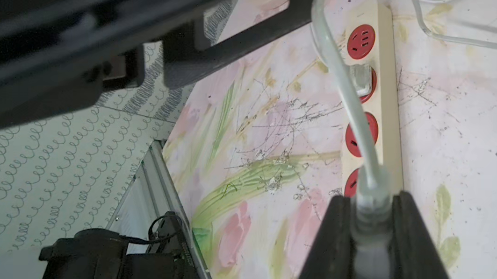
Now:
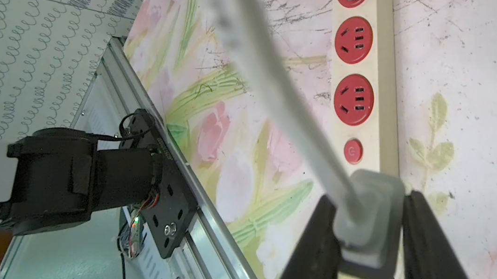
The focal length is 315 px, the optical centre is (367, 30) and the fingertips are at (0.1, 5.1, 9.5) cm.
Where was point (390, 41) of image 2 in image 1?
[396, 135]
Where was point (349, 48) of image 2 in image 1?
[358, 142]
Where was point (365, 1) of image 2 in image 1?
[371, 97]
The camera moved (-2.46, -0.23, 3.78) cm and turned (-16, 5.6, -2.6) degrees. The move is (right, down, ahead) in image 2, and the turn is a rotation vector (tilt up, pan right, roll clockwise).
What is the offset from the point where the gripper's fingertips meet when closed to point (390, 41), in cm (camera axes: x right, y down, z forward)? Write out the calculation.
In image 1: (396, 135)
Lens distortion: small
Corrected for the turn = (396, 135) rotated by (16, -5.6, 2.6) degrees = (362, 44)
Parallax in x = 362 - 390 = -28 px
Pixels from centre = 362 - 367 = -5 px
Depth = (focal length * move right - pixels from centre * move ahead) / parallax = (315 * (-2.46) - (-5) * 3.78) / (-28) = (-774.9 - (-18.9)) / (-28) = -756 / (-28) = 27.0 cm
Right of the camera = (x - centre x) * depth / focal length = (390 - 367) * 27.0 / 315 = 2.0 cm
Down from the camera = (y - centre y) * depth / focal length = (41 - 30) * 27.0 / 315 = 0.9 cm
From the fingertips = (right, down, depth) - fingertips = (2.0, 0.9, 27.0) - (0.1, 5.1, 9.5) = (1.9, -4.2, 17.5) cm
Would closing now pinch that exact spot? no
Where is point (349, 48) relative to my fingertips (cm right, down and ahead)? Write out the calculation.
In image 1: (358, 142)
Lens distortion: small
Corrected for the turn = (358, 142) rotated by (16, -5.6, 2.6) degrees = (325, 49)
Parallax in x = 325 - 349 = -24 px
Pixels from centre = 325 - 367 = -42 px
Depth = (focal length * move right - pixels from centre * move ahead) / parallax = (315 * (-2.46) - (-42) * 3.78) / (-24) = (-774.9 - (-158.76)) / (-24) = -616.14 / (-24) = 25.7 cm
Right of the camera: about -1.4 cm
Down from the camera: about 1.3 cm
From the fingertips = (right, down, depth) - fingertips = (-1.4, 1.3, 25.7) - (0.1, 5.1, 9.5) = (-1.5, -3.8, 16.2) cm
Would closing now pinch that exact spot? no
